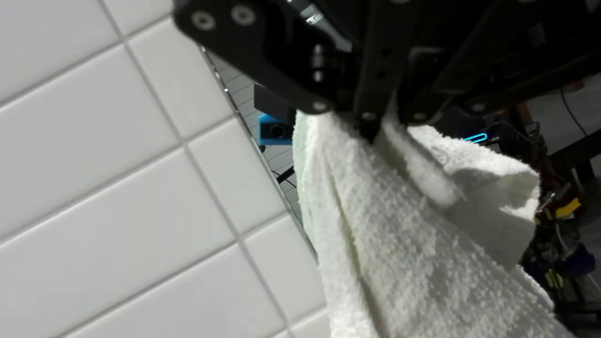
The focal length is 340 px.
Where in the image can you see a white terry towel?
(409, 225)

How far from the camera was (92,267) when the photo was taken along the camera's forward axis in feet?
0.970

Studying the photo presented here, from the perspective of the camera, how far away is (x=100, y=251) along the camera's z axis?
0.967 ft
